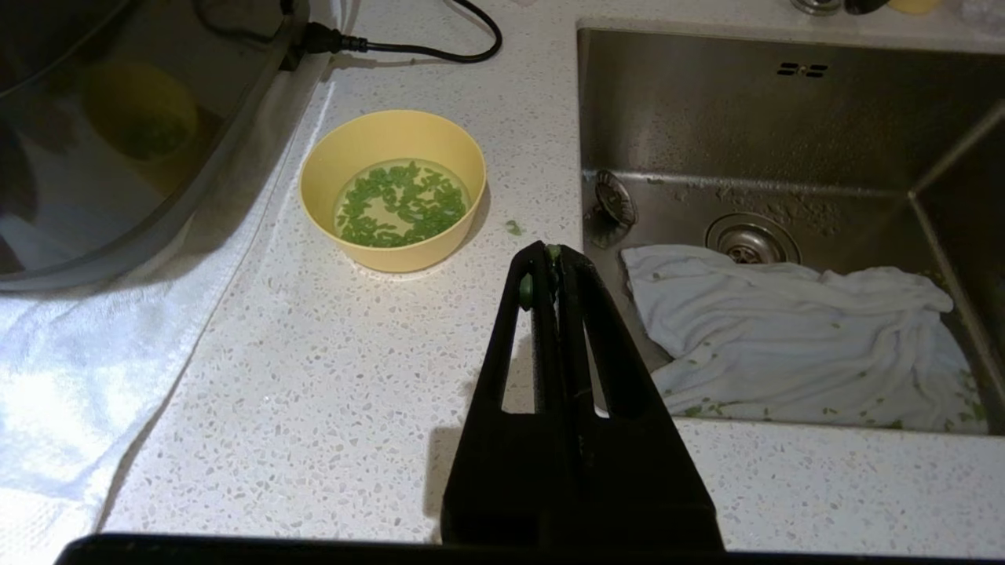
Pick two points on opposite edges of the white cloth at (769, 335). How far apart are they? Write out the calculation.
Physical size ≈ 30.1 cm
Edges: (644, 328), (960, 348)
Apparent size = sqrt((960 - 644)^2 + (348 - 328)^2) = 317 px
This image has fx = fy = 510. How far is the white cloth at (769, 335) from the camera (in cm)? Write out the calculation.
Distance from the camera = focal length * physical size / apparent size = 510 * 30.1 / 317 = 48.4 cm
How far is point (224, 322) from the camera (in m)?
0.34
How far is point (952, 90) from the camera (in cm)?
46.6
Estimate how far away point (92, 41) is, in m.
0.23
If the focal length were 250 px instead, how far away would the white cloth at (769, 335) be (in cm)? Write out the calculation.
Distance from the camera = focal length * physical size / apparent size = 250 * 30.1 / 317 = 23.7 cm
